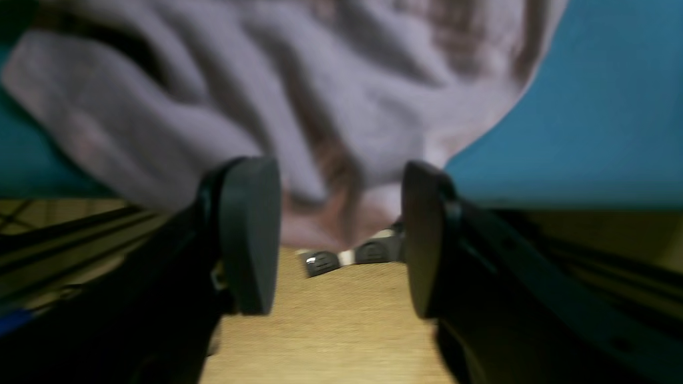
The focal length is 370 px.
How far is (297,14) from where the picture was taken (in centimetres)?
15.5

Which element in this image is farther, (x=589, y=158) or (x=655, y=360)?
(x=589, y=158)

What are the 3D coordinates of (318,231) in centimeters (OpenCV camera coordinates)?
(-1.1, 1.9, 16.9)

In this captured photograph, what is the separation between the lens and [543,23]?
170mm

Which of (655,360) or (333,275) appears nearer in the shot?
(655,360)

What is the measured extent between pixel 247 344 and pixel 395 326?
1.276ft

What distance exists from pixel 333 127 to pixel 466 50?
2.76 inches

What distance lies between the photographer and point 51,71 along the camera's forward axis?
0.144 meters

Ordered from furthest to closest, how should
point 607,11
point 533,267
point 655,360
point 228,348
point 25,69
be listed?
point 228,348
point 607,11
point 25,69
point 533,267
point 655,360

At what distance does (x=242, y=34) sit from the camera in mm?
152

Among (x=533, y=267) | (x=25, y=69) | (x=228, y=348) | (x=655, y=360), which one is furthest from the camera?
(x=228, y=348)

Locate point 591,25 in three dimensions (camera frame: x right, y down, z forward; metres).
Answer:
(0.120, -0.080, 0.178)

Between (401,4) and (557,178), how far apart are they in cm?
11.2

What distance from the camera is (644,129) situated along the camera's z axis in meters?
0.186

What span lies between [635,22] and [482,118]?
93 mm

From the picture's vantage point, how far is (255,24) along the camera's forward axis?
0.153 metres

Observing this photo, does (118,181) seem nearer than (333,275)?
Yes

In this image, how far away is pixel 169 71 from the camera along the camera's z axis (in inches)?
5.83

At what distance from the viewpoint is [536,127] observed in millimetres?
178

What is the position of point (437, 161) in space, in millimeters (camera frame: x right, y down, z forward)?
(44, -14, 168)

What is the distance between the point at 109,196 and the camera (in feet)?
0.524

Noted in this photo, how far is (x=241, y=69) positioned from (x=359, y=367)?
95.8cm

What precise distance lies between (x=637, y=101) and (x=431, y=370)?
3.165 feet
